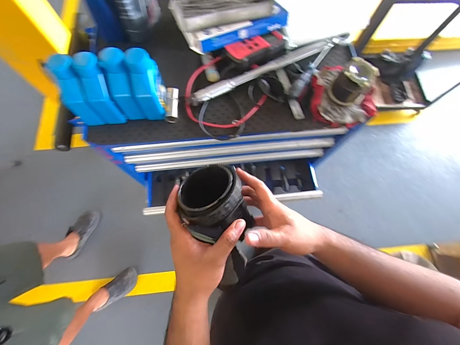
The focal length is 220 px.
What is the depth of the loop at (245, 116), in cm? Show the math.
Endpoints: (193, 72), (248, 120)
Real size ≈ 17.3 cm
Apparent size = √((248 - 193)² + (120 - 72)²) = 73 px
Distance = focal length · real size / apparent size = 220 · 17.3 / 73 = 52.1 cm
